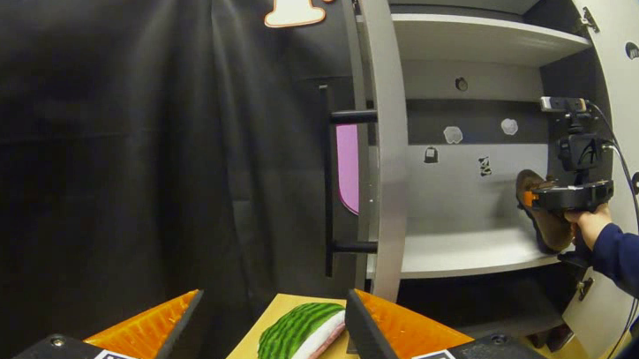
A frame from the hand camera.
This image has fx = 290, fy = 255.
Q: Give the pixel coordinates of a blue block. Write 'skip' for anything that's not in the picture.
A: skip
